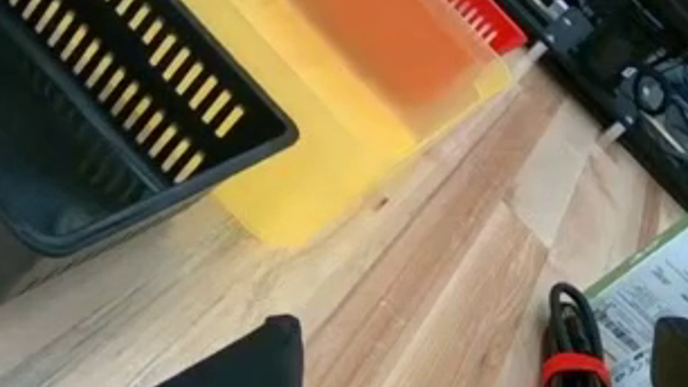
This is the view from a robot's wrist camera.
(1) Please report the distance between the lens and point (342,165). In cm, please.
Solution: Approximately 26.0 centimetres.
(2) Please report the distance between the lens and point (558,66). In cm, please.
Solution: Approximately 70.7 centimetres.
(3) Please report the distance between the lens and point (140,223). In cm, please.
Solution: Approximately 20.5 centimetres.
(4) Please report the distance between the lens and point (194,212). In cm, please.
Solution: Approximately 28.3 centimetres.
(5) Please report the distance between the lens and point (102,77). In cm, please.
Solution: Approximately 27.9 centimetres.
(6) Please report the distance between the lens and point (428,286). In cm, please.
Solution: Approximately 34.5 centimetres.
